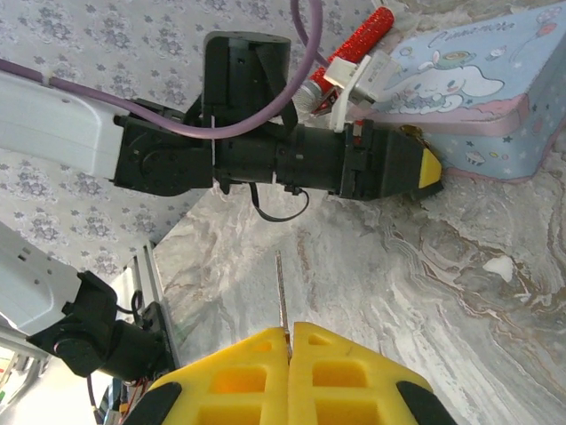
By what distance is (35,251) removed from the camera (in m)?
0.351

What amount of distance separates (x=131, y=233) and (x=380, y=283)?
0.558 m

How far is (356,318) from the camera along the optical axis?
1.004 feet

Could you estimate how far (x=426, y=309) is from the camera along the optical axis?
0.272m

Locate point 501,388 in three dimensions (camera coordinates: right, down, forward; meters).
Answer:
(0.135, 0.109, 0.212)

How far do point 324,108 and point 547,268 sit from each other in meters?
0.412

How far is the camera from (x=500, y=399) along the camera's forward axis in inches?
8.23

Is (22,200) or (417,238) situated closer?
(417,238)

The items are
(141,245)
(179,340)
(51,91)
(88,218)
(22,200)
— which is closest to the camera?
(51,91)

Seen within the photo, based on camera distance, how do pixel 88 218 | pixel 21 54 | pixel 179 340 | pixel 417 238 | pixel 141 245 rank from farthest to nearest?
pixel 141 245 → pixel 88 218 → pixel 21 54 → pixel 179 340 → pixel 417 238

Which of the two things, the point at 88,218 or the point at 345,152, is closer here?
the point at 345,152

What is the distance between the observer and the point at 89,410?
1.580 ft

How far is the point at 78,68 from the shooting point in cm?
57.3

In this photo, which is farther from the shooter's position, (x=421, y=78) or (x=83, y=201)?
(x=83, y=201)

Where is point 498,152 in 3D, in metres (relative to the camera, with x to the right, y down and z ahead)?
(0.169, -0.047, 0.269)

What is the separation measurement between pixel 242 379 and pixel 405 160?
25.9 centimetres

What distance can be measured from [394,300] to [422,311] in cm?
2.6

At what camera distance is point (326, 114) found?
56.9 centimetres

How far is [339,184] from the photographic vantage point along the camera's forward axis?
29.4cm

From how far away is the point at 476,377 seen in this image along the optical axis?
224 mm

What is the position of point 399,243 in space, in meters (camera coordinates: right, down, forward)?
(0.110, 0.029, 0.326)

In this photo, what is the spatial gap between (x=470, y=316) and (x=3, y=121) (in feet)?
1.183

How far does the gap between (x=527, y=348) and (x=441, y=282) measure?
7.4cm
